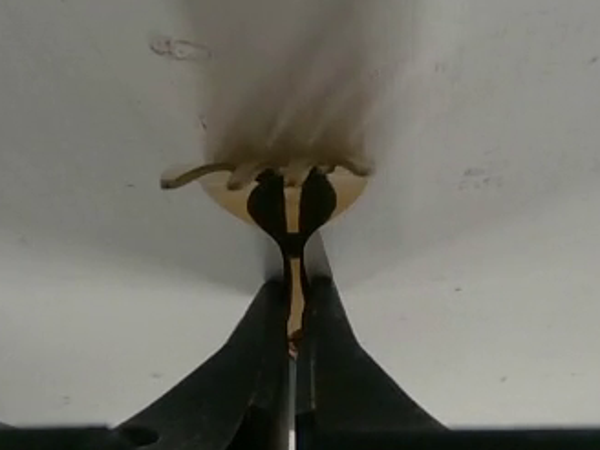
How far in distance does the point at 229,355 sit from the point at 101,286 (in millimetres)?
52

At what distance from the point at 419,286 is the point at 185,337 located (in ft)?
0.202

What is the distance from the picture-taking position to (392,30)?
2.99 inches

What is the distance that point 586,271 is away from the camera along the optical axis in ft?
0.472

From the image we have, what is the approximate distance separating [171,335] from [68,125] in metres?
0.092

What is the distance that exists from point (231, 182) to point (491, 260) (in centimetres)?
5.7

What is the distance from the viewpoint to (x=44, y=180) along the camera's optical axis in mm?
105

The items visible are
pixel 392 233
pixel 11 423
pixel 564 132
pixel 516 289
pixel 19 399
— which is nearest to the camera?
pixel 564 132

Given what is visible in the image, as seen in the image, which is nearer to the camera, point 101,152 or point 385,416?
point 385,416

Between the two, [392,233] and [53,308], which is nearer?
[392,233]

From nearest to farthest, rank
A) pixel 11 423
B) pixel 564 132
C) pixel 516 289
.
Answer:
pixel 564 132, pixel 516 289, pixel 11 423

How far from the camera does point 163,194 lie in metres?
0.111

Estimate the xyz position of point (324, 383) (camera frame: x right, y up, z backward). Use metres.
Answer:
(0.003, -0.020, -0.090)

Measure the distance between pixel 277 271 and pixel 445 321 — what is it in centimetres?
5.2

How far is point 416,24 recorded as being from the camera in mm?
75

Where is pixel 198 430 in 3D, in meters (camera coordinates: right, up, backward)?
(-0.010, -0.021, -0.075)

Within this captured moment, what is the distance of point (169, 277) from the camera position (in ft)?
0.463

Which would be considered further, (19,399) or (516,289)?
(19,399)

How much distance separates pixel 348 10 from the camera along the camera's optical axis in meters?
0.073

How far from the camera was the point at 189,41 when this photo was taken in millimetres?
78

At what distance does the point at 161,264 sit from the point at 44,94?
5.4 centimetres

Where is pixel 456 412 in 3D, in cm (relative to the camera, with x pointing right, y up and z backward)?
(6.0, -7.2, -27.7)

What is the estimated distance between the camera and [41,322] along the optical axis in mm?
163
